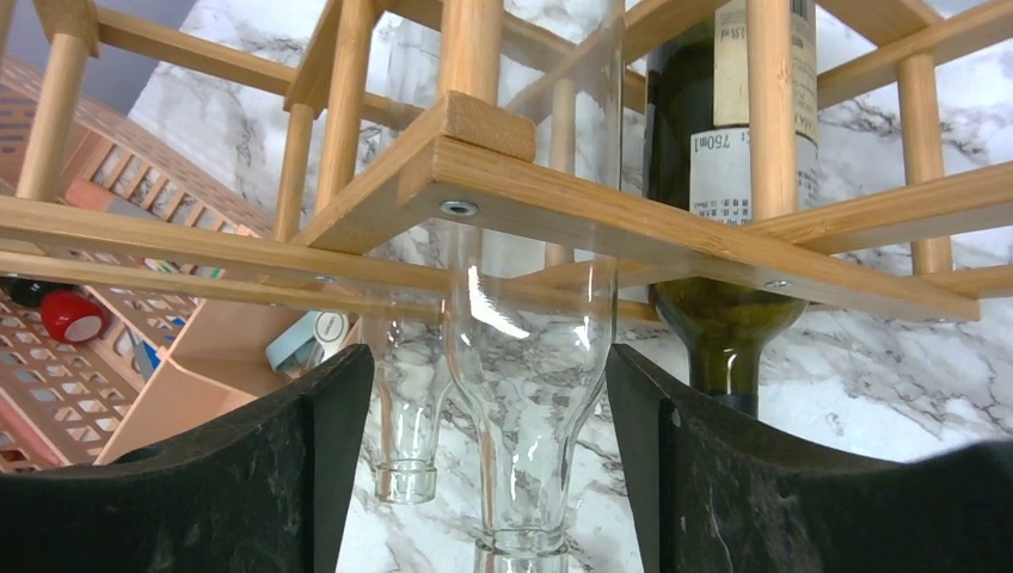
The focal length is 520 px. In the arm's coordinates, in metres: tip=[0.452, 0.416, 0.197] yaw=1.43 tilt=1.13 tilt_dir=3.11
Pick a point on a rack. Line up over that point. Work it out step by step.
Rack: pixel (448, 161)
Where the gripper would land: (491, 355)
Error right in the picture: about 0.012 m (measured in the arm's xy plane; from this camera angle, the point appears left of the landing spot)
Error up in the picture: about 0.025 m
Picture right, in the arm's axes = (cos(yaw), sin(yaw)) = (cos(1.43), sin(1.43)) = (0.140, 0.990)
Picture up, in the arm's axes = (-sin(yaw), cos(yaw)) = (-0.990, 0.140)
Move = error right * picture right + error up * picture up = 0.012 * (0.140, 0.990) + 0.025 * (-0.990, 0.140) = (-0.023, 0.015) m
New position = tip + move = (0.452, 0.416) + (-0.023, 0.015) = (0.429, 0.431) m
Length of the move = sqrt((-0.023)^2 + 0.015^2) = 0.027 m
Lined up already (within 0.02 m)? 0.027 >= 0.02, so no
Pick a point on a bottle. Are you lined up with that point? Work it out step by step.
Bottle: pixel (726, 316)
Where the gripper would land: (491, 355)
Error right in the picture: about 0.079 m
Error up in the picture: about 0.021 m
Picture right, in the arm's axes = (cos(yaw), sin(yaw)) = (cos(1.43), sin(1.43)) = (0.140, 0.990)
Picture up, in the arm's axes = (-sin(yaw), cos(yaw)) = (-0.990, 0.140)
Move = error right * picture right + error up * picture up = 0.079 * (0.140, 0.990) + 0.021 * (-0.990, 0.140) = (-0.010, 0.081) m
New position = tip + move = (0.452, 0.416) + (-0.010, 0.081) = (0.442, 0.497) m
Length of the move = sqrt((-0.010)^2 + 0.081^2) = 0.082 m
Lined up (within 0.02 m)? 0.082 >= 0.02, so no
